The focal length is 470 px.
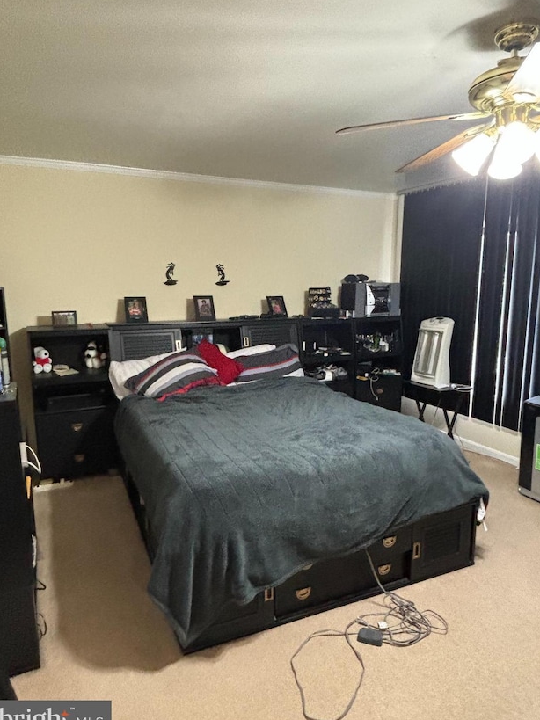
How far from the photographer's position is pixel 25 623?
178 cm

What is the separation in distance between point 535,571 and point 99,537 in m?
2.38

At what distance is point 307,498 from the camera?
1.97 meters

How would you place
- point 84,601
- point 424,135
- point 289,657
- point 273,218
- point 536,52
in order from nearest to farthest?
point 536,52
point 289,657
point 84,601
point 424,135
point 273,218

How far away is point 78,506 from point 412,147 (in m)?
3.31

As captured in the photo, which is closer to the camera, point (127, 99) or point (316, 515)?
point (316, 515)

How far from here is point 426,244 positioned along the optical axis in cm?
451

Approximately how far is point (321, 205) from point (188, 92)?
243cm

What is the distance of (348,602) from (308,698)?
1.82 feet

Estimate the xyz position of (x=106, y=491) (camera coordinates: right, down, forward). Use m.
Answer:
(-1.17, 0.95, 3.38)

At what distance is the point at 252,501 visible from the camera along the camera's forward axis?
1.88 m

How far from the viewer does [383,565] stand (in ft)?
7.37

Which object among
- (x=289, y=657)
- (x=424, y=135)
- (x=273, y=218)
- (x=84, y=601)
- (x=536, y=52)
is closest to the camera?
(x=536, y=52)

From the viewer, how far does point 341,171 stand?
12.7 feet

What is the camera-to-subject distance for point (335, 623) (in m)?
2.05

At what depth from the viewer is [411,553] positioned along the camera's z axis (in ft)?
7.51

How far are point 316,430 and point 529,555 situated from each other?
133cm

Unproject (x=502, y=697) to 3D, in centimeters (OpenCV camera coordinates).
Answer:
(83, 120, 167)

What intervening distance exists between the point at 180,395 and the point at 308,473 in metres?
1.49

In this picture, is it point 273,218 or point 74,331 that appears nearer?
point 74,331

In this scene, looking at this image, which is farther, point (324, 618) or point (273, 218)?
point (273, 218)

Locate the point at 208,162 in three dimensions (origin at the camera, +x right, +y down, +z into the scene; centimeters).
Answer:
(-46, -149, 357)

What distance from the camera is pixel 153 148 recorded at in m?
3.21
